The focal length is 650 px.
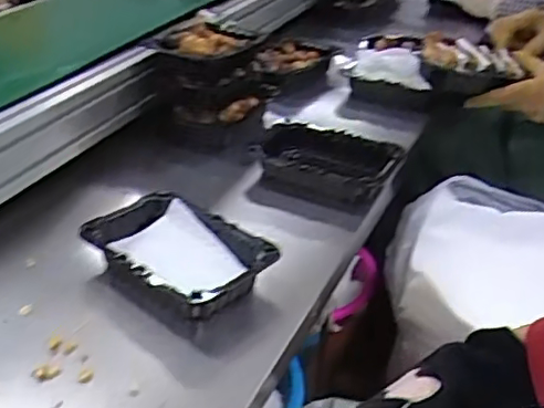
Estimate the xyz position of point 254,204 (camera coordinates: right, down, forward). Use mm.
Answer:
(-21, 0, 794)

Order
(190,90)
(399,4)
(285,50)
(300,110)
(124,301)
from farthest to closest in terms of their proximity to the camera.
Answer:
(399,4) → (285,50) → (300,110) → (190,90) → (124,301)

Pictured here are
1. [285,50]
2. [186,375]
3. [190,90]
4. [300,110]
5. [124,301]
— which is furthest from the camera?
[285,50]

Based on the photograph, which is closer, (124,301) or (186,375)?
(186,375)

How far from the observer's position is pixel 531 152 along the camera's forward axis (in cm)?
105.4

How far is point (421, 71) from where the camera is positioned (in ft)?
3.488

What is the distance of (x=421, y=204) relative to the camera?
96.2cm

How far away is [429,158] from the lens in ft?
3.479

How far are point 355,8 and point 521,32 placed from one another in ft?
2.070

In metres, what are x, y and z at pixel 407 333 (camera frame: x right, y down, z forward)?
(0.175, 0.167, 0.846)

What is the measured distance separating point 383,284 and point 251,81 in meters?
0.405

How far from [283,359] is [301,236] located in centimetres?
18.6

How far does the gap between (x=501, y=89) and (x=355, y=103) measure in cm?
24.7

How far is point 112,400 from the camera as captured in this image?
1.731ft

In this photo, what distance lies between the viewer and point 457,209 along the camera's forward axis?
977 mm

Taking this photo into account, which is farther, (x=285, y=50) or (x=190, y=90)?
(x=285, y=50)

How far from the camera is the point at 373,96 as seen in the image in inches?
43.92

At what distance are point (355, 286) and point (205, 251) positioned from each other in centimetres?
51.0

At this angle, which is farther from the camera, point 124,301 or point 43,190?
point 43,190

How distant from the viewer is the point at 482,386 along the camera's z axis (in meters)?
0.329

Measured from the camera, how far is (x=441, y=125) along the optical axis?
3.488 ft

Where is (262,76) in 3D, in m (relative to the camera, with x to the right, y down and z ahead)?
(-0.015, -0.207, 1.047)

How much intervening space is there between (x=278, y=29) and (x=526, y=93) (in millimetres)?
635
